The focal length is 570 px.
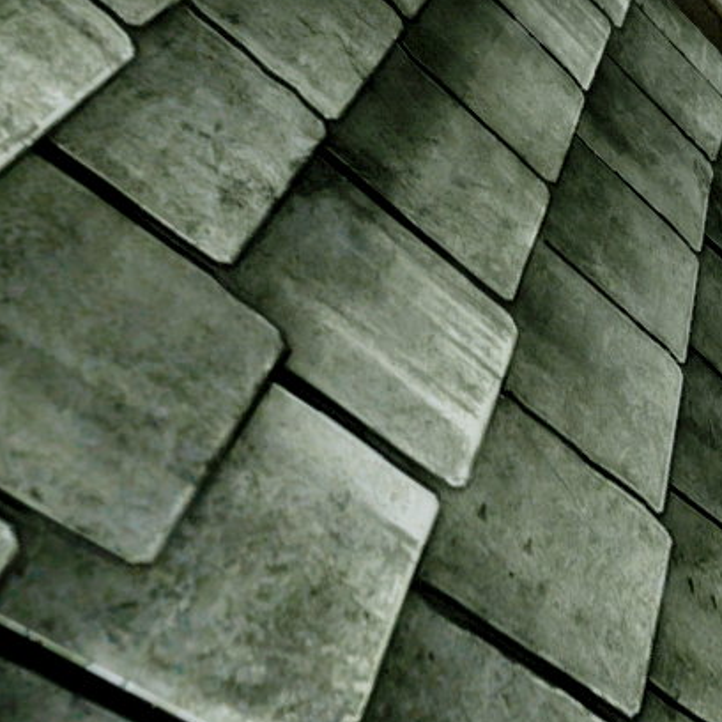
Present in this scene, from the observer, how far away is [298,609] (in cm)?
118

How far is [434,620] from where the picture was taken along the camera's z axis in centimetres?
135

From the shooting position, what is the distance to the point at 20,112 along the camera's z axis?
129cm

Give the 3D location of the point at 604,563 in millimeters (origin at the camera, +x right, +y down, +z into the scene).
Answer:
(734, 626, 1736)

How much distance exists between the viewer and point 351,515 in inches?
52.7

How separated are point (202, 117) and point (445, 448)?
3.61ft

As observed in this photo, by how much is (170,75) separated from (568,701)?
1.98m

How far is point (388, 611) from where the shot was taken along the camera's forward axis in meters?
1.29

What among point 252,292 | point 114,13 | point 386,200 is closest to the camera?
point 252,292

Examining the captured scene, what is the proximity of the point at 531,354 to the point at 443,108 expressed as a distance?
937mm

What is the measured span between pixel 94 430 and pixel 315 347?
23.3 inches

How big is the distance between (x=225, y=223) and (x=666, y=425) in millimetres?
1729

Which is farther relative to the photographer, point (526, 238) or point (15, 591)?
point (526, 238)

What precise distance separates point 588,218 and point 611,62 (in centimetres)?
110

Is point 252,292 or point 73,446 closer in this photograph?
point 73,446

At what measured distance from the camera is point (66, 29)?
144cm

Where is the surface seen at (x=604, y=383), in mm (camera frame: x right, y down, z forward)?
(841, 92, 2080)

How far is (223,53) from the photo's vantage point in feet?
5.59

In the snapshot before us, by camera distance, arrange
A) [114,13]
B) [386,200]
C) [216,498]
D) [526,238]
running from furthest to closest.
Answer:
[526,238]
[386,200]
[114,13]
[216,498]

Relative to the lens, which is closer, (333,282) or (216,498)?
(216,498)

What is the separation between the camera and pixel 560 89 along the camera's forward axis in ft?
8.71

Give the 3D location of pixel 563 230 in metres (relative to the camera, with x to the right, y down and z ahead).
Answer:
(0.75, -0.47, 2.29)

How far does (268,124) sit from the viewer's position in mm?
1678
